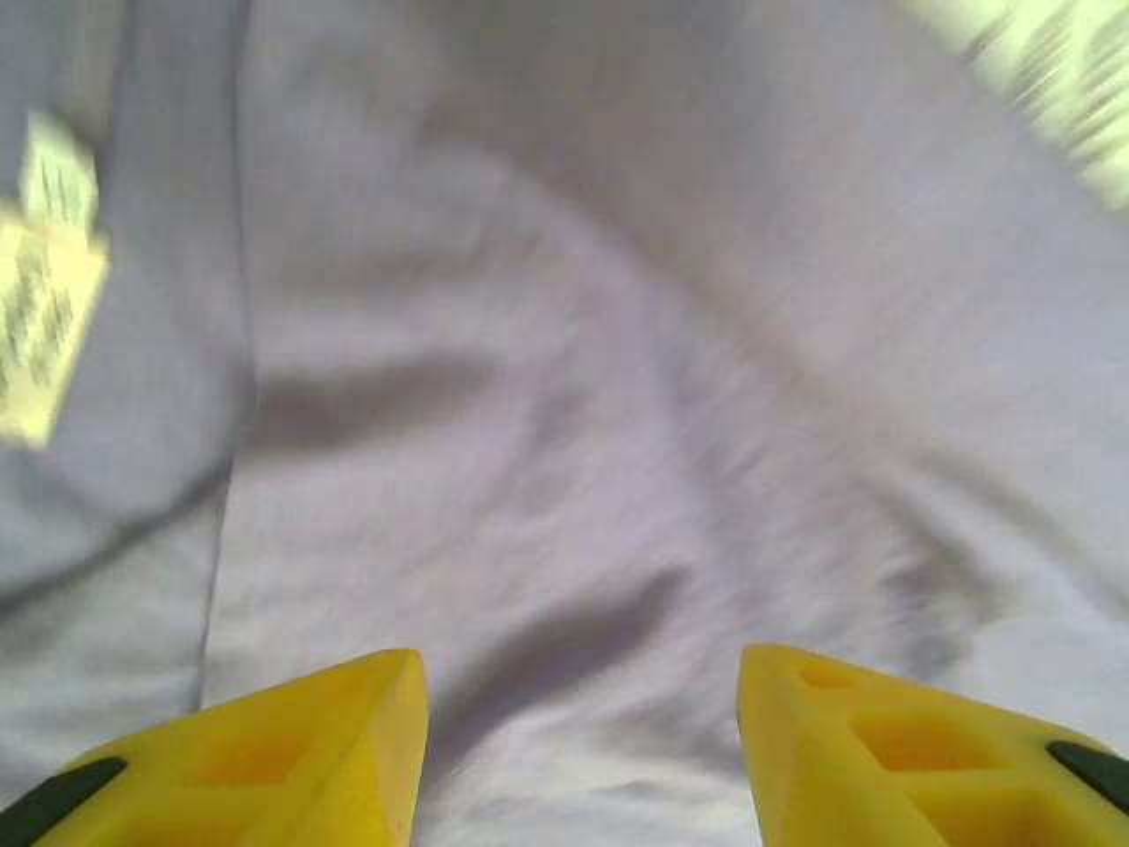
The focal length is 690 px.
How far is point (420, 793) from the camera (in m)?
0.188
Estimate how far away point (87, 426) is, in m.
0.133
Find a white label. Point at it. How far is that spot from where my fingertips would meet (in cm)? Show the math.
Where the fingertips would meet: at (583, 676), depth ≈ 9.4 cm
White label: at (44, 302), depth ≈ 12.4 cm
Ahead = object depth − fingertip depth = 12.4 − 9.4 = 3.0 cm
Right of the fingertips ≈ -9.8 cm
Down from the fingertips ≈ -5.7 cm
Straight-line distance = √(ahead² + right² + down²) = √(3.0² + (-9.8)² + (-5.7)²) = 11.7 cm
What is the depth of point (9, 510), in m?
0.135
